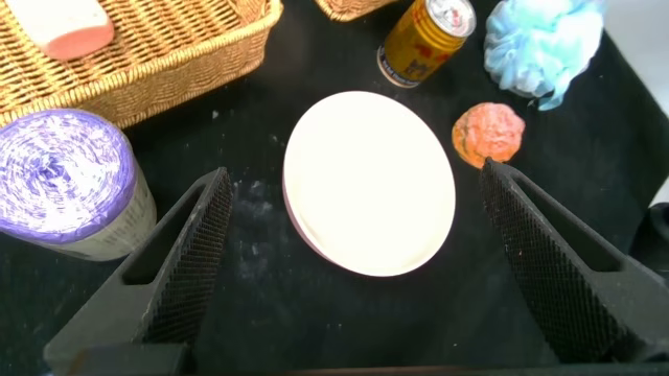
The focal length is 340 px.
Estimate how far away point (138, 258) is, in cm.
7.9
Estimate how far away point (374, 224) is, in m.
0.317
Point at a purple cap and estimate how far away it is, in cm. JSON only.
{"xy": [68, 177], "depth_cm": 15.0}
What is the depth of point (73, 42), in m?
0.245
